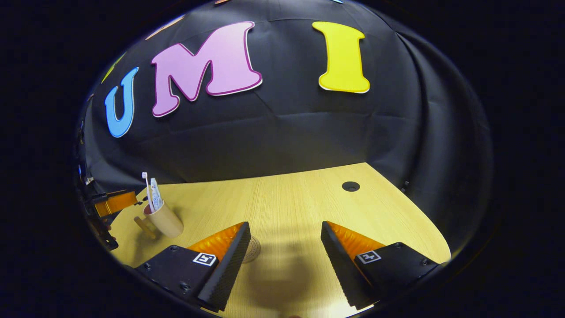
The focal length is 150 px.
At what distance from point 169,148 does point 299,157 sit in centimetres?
46.7

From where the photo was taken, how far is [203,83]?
0.918 feet

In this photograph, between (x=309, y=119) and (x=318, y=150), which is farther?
(x=318, y=150)

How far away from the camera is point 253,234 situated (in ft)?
0.88

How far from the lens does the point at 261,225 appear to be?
0.29 m

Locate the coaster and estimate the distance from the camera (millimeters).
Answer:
(252, 249), 228 millimeters

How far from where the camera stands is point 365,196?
32.4 cm

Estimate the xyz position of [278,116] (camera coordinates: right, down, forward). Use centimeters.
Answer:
(-1.2, -14.5, 37.2)

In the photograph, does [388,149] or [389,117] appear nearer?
[389,117]

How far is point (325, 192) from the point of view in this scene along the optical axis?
376mm

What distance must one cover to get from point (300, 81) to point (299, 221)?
392mm

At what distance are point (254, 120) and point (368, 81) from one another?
377 mm

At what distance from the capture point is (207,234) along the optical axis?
10.28 inches

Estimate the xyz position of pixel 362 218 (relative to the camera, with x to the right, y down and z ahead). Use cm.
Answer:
(17.6, 14.0, 26.0)

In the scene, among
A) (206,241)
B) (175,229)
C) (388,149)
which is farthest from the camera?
(388,149)

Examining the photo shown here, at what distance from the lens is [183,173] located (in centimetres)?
46.8

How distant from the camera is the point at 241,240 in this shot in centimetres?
10.8

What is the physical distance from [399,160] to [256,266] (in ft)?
2.00
